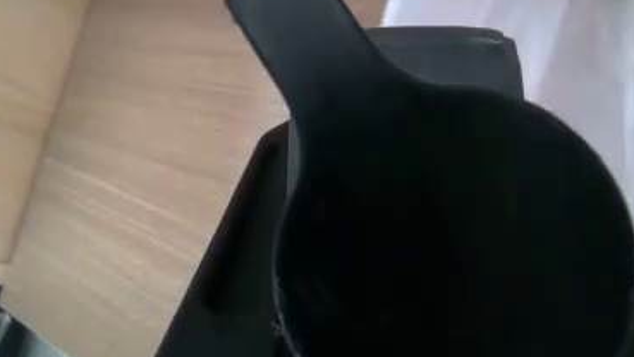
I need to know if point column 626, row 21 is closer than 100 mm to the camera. No.
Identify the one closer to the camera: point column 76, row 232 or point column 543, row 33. Point column 543, row 33.
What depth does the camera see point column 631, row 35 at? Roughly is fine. ~210 mm.
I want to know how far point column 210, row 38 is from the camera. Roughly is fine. ~369 mm.
